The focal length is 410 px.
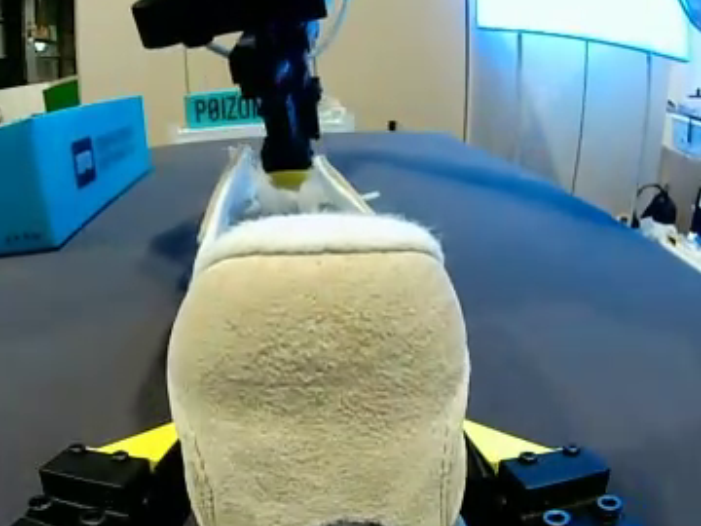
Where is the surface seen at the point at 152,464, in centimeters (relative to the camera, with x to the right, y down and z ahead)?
(-4.5, 4.6, 7.9)

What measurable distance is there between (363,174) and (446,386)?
52.9cm

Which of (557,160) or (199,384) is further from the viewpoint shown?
(557,160)

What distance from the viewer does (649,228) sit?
1962mm

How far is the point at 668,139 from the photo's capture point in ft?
7.066

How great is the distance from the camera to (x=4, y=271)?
0.301 meters

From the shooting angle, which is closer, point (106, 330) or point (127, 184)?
point (106, 330)

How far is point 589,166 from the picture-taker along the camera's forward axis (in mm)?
2236

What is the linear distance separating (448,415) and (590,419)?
0.460 feet

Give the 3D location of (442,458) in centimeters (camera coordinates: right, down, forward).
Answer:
(1.9, 3.9, 7.5)

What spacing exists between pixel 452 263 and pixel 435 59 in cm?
198.1

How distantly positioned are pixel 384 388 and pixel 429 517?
3.0cm

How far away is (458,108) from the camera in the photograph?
2.045 metres

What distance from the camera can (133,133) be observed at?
573 millimetres

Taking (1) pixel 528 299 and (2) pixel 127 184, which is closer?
(1) pixel 528 299

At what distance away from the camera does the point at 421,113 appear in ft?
6.832

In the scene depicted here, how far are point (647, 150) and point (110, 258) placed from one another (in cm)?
298.4

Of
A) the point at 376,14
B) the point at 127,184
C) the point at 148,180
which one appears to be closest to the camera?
the point at 127,184

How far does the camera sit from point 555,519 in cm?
6.2

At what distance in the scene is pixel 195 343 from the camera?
0.071 metres

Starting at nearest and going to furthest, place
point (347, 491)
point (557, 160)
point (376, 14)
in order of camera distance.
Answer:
point (347, 491), point (376, 14), point (557, 160)

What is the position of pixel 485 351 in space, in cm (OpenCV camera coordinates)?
(7.6, 4.9, 21.9)

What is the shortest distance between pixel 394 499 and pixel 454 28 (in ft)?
7.419
